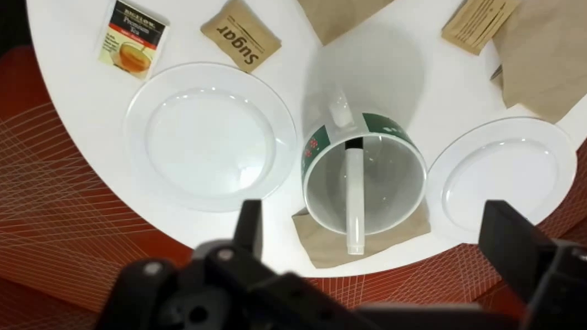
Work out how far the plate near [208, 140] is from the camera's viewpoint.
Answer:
43.9 cm
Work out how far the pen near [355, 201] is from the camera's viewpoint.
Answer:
37.9 cm
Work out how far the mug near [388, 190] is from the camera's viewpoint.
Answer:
43.6 cm
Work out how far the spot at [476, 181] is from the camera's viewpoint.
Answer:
49.8 cm
